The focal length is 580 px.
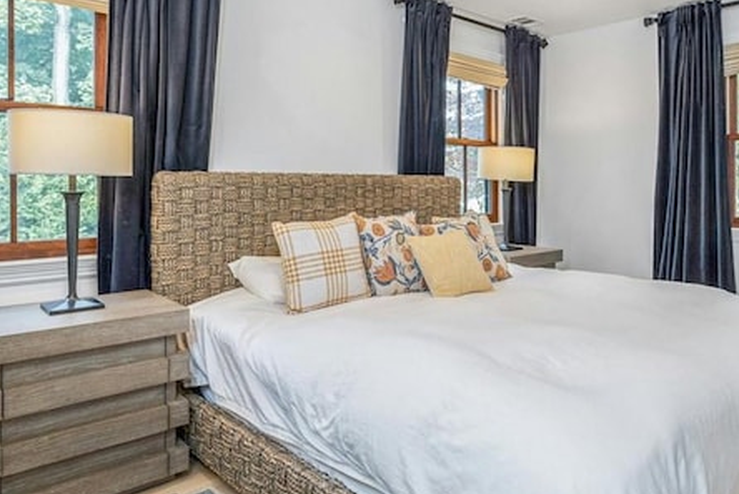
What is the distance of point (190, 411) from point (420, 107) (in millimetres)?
2480

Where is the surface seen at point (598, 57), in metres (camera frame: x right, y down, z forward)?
(1.90, -1.58, 4.67)

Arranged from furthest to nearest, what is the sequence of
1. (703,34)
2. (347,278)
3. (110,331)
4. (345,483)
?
(703,34)
(347,278)
(110,331)
(345,483)

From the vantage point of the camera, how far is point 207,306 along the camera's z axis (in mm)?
2623

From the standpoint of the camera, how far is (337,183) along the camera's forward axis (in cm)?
346

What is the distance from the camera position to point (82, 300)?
8.17ft

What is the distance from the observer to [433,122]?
4101 mm

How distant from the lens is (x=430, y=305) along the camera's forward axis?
2.44 m

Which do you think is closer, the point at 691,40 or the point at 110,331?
the point at 110,331

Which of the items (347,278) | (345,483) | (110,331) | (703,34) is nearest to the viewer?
(345,483)

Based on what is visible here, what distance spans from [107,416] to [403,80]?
2742 mm

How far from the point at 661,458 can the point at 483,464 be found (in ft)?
1.24

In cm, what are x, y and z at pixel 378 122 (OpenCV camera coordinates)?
(7, -84, 393)

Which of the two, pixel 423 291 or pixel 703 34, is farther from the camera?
pixel 703 34

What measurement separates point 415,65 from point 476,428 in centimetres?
312

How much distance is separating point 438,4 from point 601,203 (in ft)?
6.89

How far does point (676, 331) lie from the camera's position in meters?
1.86

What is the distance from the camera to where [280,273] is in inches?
107

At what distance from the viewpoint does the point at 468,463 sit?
1290 millimetres

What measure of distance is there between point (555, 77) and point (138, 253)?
12.4 ft

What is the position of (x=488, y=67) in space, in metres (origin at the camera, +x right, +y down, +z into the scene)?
(0.97, -1.45, 4.62)

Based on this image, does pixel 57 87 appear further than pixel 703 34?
No

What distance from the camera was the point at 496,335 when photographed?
1877mm
